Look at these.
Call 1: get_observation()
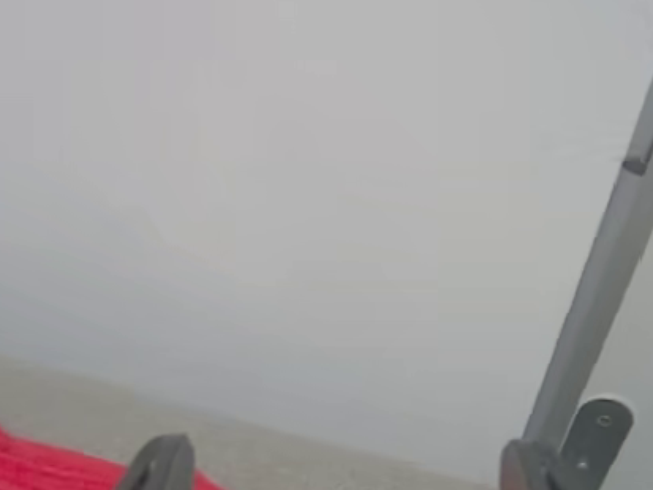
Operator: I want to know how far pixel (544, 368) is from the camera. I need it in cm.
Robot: 54.7
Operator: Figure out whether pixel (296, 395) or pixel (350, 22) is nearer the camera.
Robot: pixel (350, 22)
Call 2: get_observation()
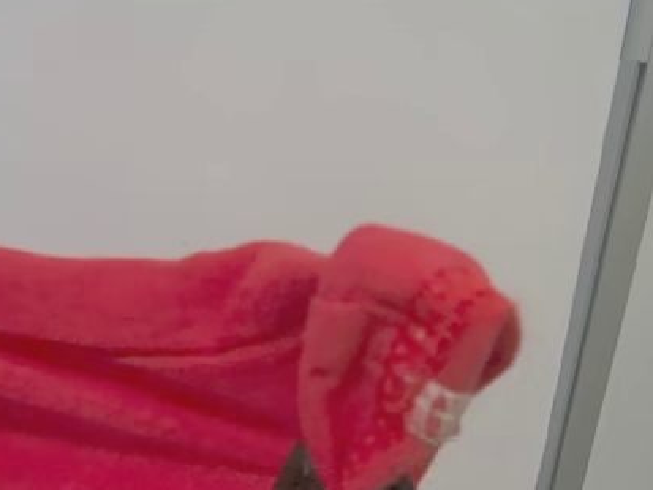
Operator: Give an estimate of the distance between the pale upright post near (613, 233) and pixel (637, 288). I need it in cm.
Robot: 3.8
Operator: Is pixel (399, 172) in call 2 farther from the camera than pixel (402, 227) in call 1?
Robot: No
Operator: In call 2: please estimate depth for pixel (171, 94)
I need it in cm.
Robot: 42.9
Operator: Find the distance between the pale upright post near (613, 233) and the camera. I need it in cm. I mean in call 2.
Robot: 45.2
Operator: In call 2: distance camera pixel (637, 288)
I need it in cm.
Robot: 46.0
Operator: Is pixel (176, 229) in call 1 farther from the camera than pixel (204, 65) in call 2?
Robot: Yes
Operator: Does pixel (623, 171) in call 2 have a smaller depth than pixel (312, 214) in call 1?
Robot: Yes
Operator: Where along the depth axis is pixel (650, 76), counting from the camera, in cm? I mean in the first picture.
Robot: 42.8
